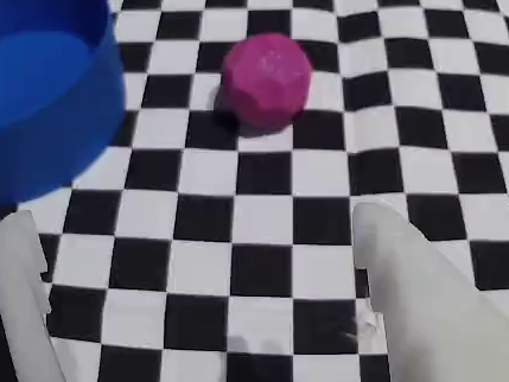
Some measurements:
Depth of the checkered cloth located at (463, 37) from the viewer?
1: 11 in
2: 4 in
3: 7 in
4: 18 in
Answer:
1
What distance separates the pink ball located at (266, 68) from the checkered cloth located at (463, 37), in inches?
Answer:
4 in
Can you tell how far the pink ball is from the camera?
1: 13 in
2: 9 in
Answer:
2
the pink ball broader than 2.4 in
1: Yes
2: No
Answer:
2
